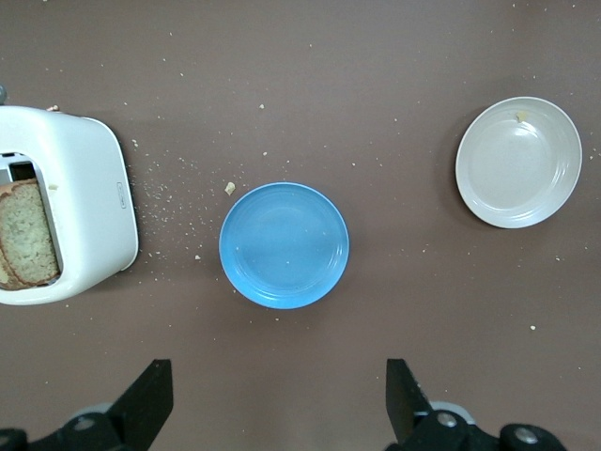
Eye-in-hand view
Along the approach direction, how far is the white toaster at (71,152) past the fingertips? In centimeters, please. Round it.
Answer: Around 26 centimeters
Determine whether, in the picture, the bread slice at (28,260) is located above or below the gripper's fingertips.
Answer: Above
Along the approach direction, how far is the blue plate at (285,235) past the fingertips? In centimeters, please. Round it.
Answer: Around 41 centimeters
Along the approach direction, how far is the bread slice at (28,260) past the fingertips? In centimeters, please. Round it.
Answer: Around 24 centimeters
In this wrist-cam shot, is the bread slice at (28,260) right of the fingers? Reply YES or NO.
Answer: NO
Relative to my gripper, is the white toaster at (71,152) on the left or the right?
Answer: Left
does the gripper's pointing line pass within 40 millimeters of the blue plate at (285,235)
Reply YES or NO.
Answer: YES
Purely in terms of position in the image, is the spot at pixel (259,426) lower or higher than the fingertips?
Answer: Lower
